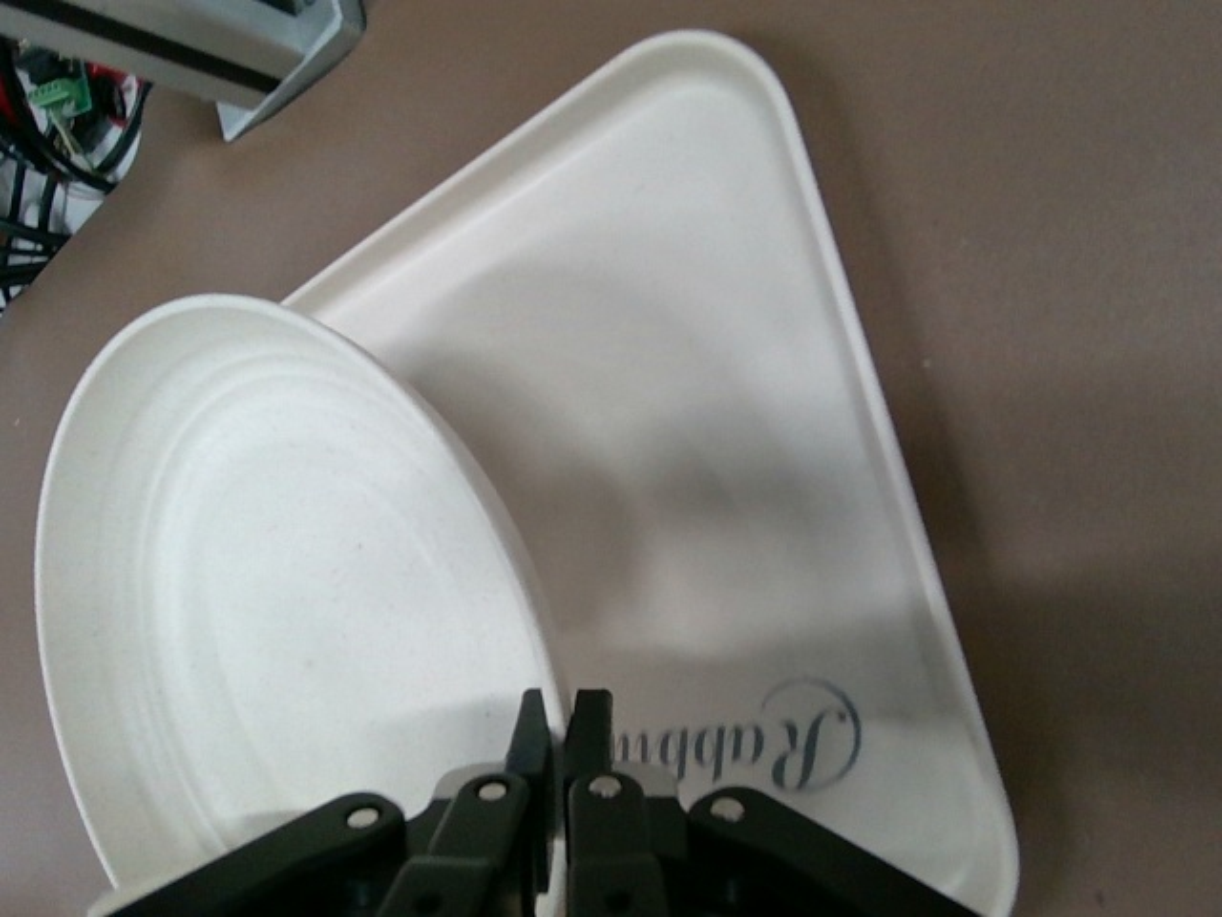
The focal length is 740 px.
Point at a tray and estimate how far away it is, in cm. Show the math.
Location: (617, 304)
Opposite edges: (499, 145), (1016, 855)
Size in the image = sqrt((1016 - 499)^2 + (855 - 145)^2) = 878 px
Actual size ≈ 21.2 cm
Depth = focal length * actual size / size in the image = 740 * 21.2 / 878 = 17.9 cm
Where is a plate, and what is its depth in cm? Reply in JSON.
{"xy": [291, 610], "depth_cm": 21.3}
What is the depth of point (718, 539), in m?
0.188
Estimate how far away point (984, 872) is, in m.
0.158
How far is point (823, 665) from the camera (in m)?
0.175
